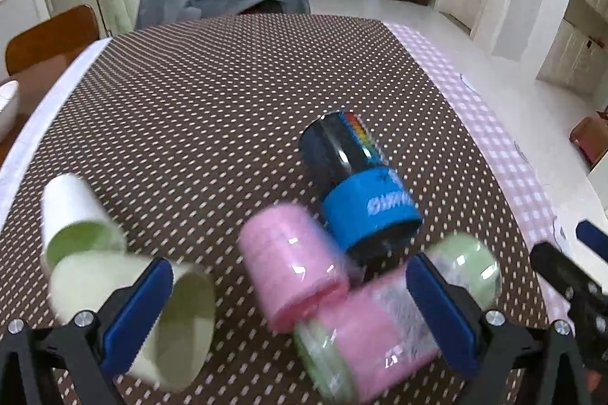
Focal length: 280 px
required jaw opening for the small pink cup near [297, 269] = 53 mm.
